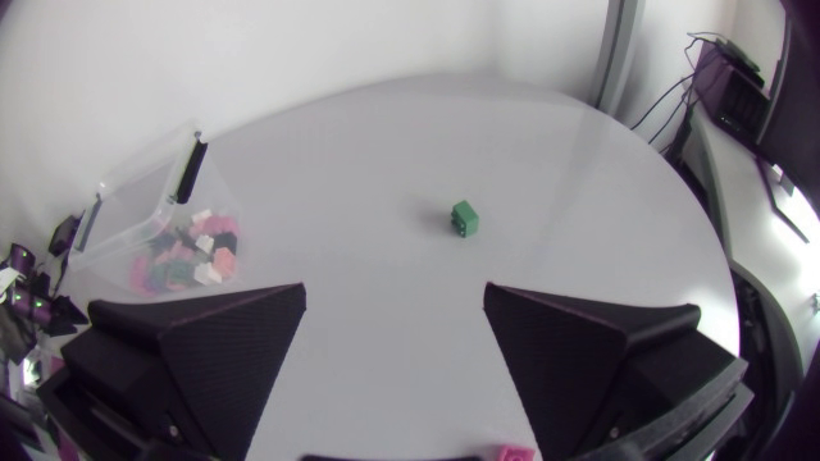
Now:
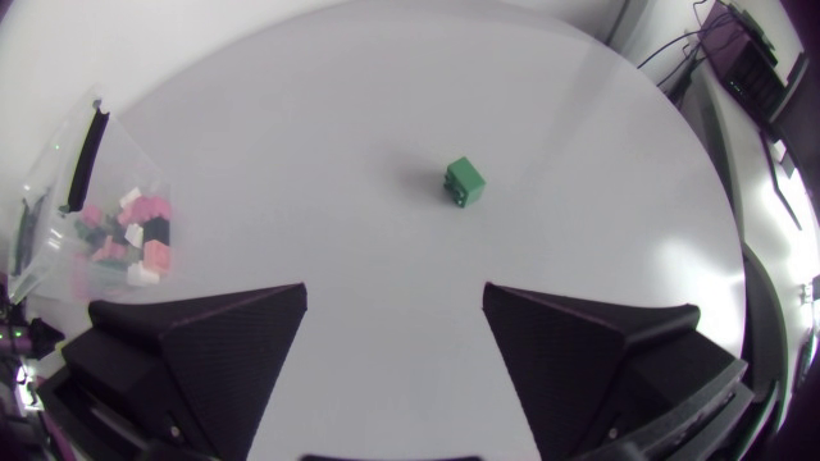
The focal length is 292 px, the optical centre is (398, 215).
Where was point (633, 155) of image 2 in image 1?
[610, 197]
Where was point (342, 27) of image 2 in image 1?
[381, 104]
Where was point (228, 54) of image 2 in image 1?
[288, 117]
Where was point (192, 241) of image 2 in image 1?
[256, 254]
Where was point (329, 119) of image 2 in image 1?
[371, 175]
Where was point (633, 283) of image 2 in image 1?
[607, 296]
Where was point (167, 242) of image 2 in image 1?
[234, 252]
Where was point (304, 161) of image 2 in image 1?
[351, 204]
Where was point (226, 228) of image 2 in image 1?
[286, 246]
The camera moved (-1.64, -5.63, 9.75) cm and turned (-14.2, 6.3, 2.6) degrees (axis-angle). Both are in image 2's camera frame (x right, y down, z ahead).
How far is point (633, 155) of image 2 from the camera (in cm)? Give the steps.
In image 1: (610, 197)
Lens distortion: too large to triangulate
Depth ≈ 27.1 cm
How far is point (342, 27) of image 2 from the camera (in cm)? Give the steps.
In image 1: (381, 104)
Lens distortion: too large to triangulate
Depth ≈ 38.2 cm
